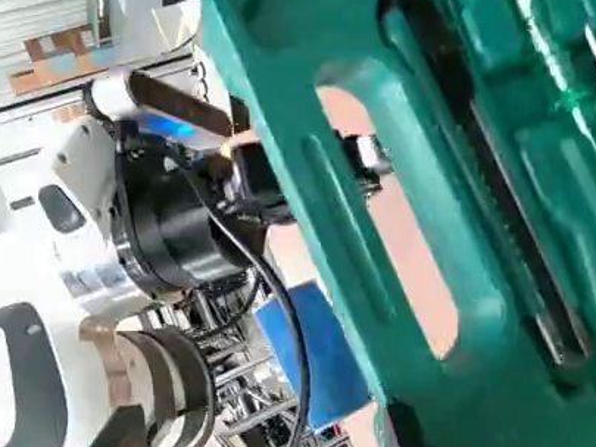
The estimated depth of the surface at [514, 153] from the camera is 172 mm.
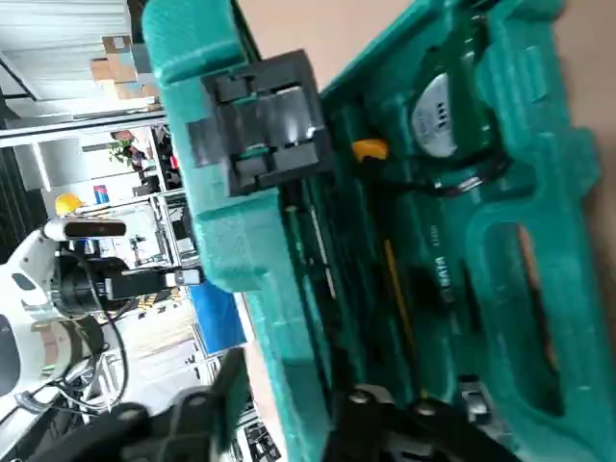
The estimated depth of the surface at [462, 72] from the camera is 184 mm.
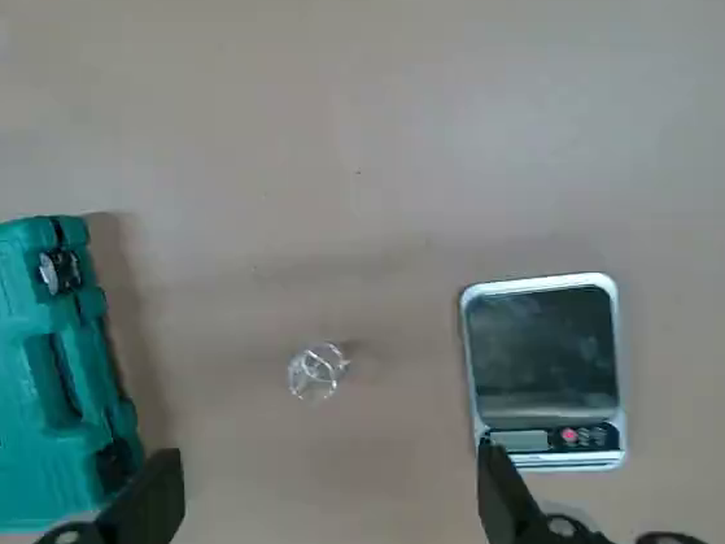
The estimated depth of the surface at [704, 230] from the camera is 470 mm.
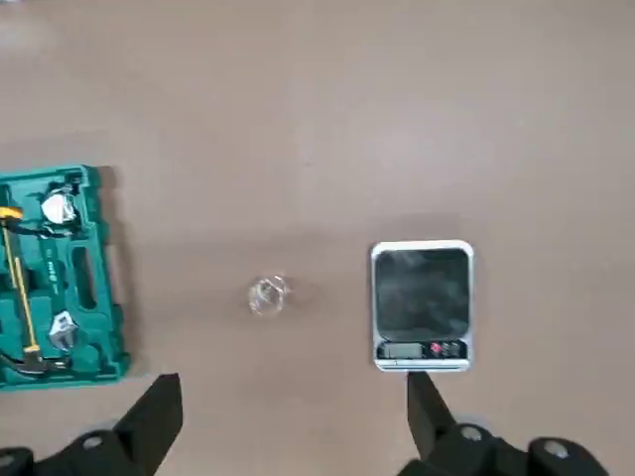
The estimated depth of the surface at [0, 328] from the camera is 606 mm.
